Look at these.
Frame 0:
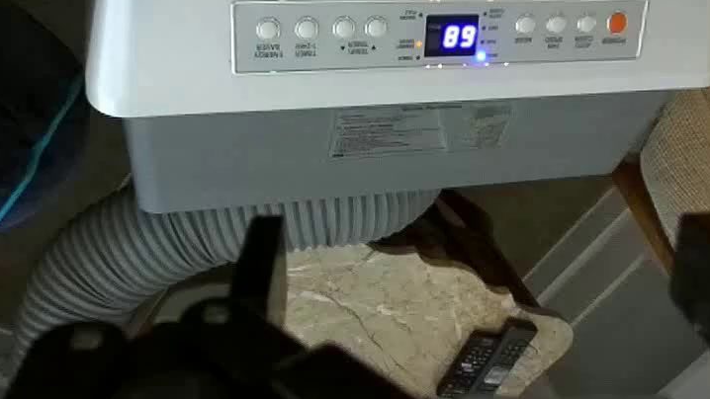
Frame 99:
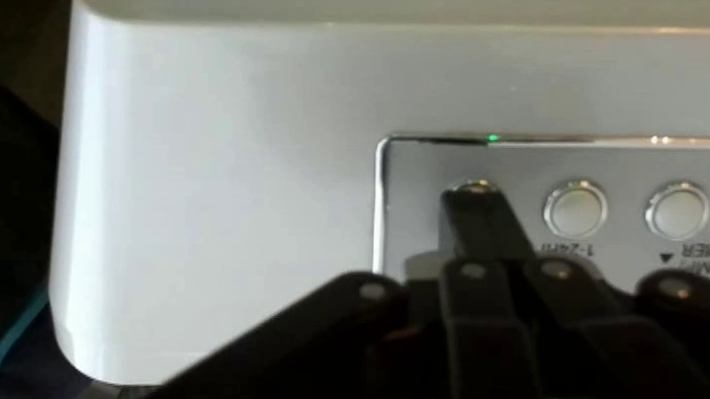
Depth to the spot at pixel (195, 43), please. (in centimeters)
16.4 cm
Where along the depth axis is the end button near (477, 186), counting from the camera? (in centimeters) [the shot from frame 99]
17.9 cm
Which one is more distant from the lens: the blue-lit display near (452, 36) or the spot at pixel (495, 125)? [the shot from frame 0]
the spot at pixel (495, 125)
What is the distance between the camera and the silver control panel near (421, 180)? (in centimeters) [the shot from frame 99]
17.9 cm
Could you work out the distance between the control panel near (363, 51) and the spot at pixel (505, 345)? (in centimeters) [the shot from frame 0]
65.4 cm
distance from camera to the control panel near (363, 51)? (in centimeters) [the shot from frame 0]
49.3 cm
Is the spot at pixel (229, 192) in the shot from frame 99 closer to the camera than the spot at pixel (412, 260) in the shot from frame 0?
yes
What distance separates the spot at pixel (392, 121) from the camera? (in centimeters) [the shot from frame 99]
17.2 cm
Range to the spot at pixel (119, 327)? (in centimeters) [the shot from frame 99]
19.5 cm
